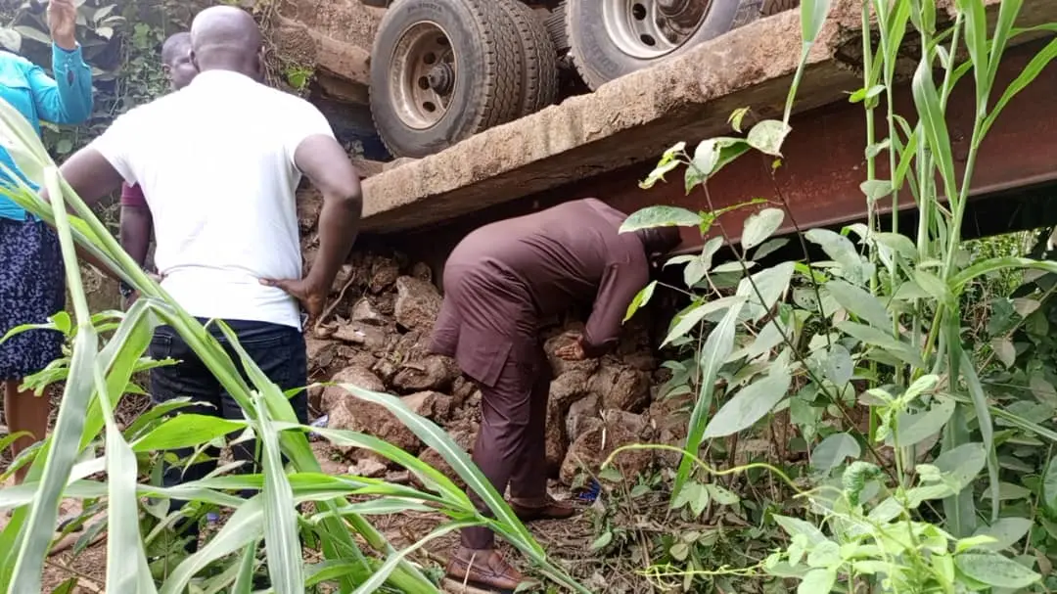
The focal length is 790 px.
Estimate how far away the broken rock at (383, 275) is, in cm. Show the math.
Opposite edges: (381, 257), (381, 293)
Actual span ≈ 19.1 cm
Span in pixels = 293 − 257 = 36 px
Depth = focal length × actual span / span in pixels = 790 × 19.1 / 36 = 419.1 cm
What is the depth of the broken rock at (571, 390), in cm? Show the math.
Opposite edges: (550, 387), (588, 387)
Actual span ≈ 16.5 cm
Span in pixels = 588 − 550 = 38 px
Depth = focal length × actual span / span in pixels = 790 × 16.5 / 38 = 343.0 cm
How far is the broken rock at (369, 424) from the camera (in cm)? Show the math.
Opposite edges: (328, 414), (422, 444)
Actual span ≈ 41.3 cm
Span in pixels = √((422 − 328)² + (444 − 414)²) = 99 px
Depth = focal length × actual span / span in pixels = 790 × 41.3 / 99 = 329.6 cm
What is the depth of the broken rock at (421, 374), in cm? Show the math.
Opposite edges: (392, 379), (458, 374)
Actual span ≈ 31.3 cm
Span in pixels = √((458 − 392)² + (379 − 374)²) = 66 px
Depth = focal length × actual span / span in pixels = 790 × 31.3 / 66 = 374.7 cm
